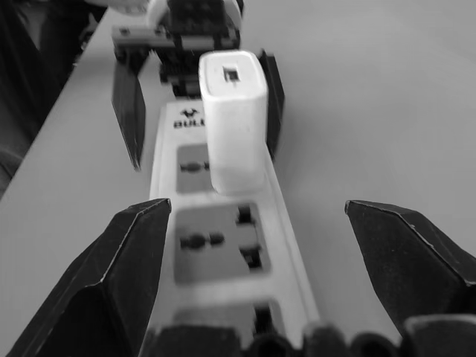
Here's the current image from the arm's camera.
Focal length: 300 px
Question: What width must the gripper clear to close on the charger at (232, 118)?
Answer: roughly 2.4 centimeters

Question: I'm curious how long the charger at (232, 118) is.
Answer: roughly 6.1 centimeters

